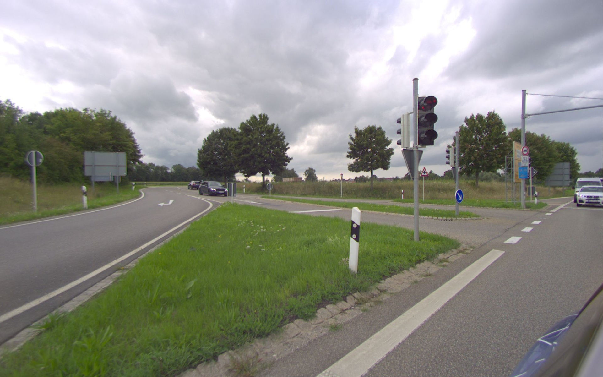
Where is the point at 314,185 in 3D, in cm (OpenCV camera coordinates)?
(231, 12, 4186)

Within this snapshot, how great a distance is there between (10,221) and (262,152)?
1285 inches

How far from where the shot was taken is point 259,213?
12068 millimetres

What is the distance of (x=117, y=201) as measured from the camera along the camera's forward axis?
19.1 meters

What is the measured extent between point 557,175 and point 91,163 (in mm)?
70320

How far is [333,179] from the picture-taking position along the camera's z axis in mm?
46887

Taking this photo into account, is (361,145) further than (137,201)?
Yes

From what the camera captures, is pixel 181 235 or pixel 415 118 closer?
pixel 181 235

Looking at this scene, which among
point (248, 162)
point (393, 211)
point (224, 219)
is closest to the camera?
point (224, 219)

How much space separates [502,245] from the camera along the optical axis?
748 centimetres

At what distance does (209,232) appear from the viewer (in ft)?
23.5

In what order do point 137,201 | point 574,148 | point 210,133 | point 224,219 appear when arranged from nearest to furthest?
1. point 224,219
2. point 137,201
3. point 210,133
4. point 574,148

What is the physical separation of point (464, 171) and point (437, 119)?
42422 millimetres

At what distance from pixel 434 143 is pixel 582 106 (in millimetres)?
18184

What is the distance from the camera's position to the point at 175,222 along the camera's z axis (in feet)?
35.5

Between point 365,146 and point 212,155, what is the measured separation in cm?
3049

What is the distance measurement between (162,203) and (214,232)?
40.8 ft

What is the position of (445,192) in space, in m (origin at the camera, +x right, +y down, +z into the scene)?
(18.89, 0.90, 39.66)

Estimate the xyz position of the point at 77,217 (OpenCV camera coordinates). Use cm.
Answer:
(-838, 118, 1186)

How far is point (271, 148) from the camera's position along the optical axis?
42.5 meters

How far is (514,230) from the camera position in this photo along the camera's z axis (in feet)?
33.0

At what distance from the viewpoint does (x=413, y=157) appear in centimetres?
765

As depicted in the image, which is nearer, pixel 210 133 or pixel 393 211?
pixel 393 211
